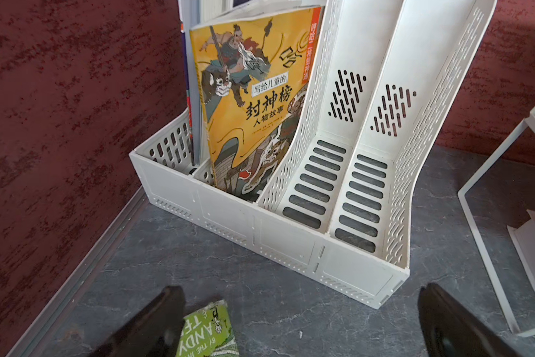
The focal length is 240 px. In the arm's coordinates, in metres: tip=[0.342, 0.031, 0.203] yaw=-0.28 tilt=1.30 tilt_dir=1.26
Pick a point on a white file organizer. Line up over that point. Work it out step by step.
White file organizer: at (404, 25)
Spot straight below the gripper: below the picture
Gap right in the picture ≈ 0.136 m
Gap up in the picture ≈ 0.319 m
Picture right, in the arm's axes = (cos(yaw), sin(yaw)) = (cos(-0.28), sin(-0.28)) = (0.961, -0.276)
Picture up, in the arm's axes = (-sin(yaw), cos(yaw)) = (0.276, 0.961)
Move = gap right * picture right + gap up * picture up = 0.136 * (0.961, -0.276) + 0.319 * (0.276, 0.961) = (0.219, 0.269) m
Goal = tip + move = (0.342, 0.031) + (0.219, 0.269) = (0.561, 0.300) m
Distance to move = sqrt(0.219^2 + 0.269^2) = 0.347 m
Lined up to begin with (within 0.02 m)? 0.347 >= 0.02, so no
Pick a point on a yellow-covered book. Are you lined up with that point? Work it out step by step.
Yellow-covered book: at (252, 55)
Spot straight below the gripper: below the picture
Gap right in the picture ≈ -0.048 m
Gap up in the picture ≈ 0.197 m
Picture right, in the arm's axes = (cos(yaw), sin(yaw)) = (cos(-0.28), sin(-0.28)) = (0.961, -0.276)
Picture up, in the arm's axes = (-sin(yaw), cos(yaw)) = (0.276, 0.961)
Move = gap right * picture right + gap up * picture up = -0.048 * (0.961, -0.276) + 0.197 * (0.276, 0.961) = (0.008, 0.203) m
Goal = tip + move = (0.342, 0.031) + (0.008, 0.203) = (0.350, 0.234) m
Distance to move = sqrt(0.008^2 + 0.203^2) = 0.203 m
Lined up (within 0.02 m)? 0.203 >= 0.02, so no
